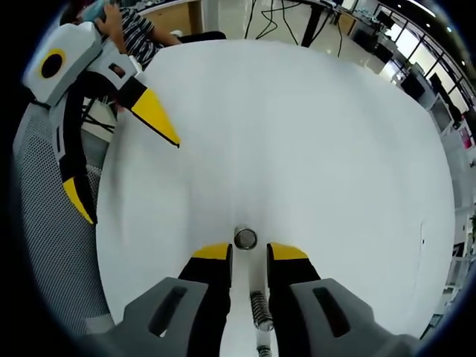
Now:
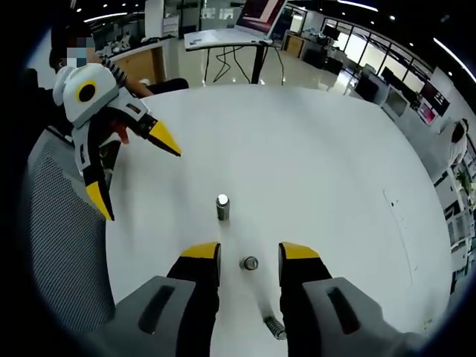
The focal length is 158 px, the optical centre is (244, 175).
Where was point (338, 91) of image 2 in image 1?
[386, 80]
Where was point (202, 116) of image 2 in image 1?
[234, 71]
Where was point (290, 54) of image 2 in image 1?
[339, 29]
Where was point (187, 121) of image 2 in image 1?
[213, 76]
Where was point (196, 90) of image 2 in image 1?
[231, 40]
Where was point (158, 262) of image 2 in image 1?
[147, 267]
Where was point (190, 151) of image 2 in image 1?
[209, 118]
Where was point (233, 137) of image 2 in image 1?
[273, 108]
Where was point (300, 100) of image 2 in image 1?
[358, 80]
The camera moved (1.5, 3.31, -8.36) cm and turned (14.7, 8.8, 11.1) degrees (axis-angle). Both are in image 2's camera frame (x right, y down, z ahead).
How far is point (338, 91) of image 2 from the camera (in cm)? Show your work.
In image 1: (386, 80)
Lens distortion: too large to triangulate
Estimated depth ≈ 248.8 cm
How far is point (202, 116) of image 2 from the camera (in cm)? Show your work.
In image 1: (234, 71)
Lens distortion: too large to triangulate
Estimated depth ≈ 33.3 cm
